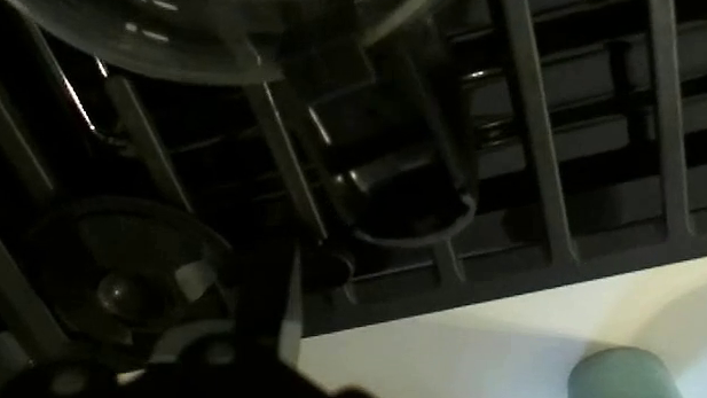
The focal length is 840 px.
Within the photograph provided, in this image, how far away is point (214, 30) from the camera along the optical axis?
0.299 meters

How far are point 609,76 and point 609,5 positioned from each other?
0.103 ft

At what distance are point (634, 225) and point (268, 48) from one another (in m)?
0.178

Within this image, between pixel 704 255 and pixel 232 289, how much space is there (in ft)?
0.676

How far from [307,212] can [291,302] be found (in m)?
0.212

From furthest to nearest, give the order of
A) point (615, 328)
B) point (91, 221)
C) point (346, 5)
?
1. point (615, 328)
2. point (91, 221)
3. point (346, 5)

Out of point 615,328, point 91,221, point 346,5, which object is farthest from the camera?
point 615,328

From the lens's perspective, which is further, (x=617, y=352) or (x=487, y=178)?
(x=617, y=352)

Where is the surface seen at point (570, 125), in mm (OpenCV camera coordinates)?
(95, -32, 365)

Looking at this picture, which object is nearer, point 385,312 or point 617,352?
point 385,312

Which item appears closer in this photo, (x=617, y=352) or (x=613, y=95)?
(x=613, y=95)

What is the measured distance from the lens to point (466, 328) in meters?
0.432

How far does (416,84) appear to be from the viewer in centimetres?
28.2

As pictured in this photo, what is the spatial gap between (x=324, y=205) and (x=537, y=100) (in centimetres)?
9.8

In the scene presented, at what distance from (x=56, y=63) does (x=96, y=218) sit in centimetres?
6.6

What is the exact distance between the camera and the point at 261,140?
357 millimetres

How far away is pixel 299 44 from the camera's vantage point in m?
0.292

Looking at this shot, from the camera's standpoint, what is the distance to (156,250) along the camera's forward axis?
360 mm

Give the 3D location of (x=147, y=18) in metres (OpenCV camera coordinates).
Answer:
(-0.073, -0.064, 0.298)

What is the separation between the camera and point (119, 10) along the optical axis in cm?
29.5

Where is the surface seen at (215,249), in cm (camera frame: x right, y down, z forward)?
(-5.8, 2.1, 36.0)

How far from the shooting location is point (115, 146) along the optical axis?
36.2 cm

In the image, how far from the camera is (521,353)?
1.452ft
